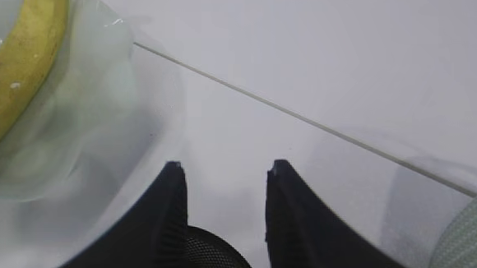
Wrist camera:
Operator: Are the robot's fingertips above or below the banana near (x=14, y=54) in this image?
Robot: below
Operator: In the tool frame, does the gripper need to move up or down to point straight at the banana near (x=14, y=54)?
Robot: down
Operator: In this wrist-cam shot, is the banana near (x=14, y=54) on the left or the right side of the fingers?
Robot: left
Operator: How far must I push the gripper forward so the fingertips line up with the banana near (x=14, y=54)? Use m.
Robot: 0.200
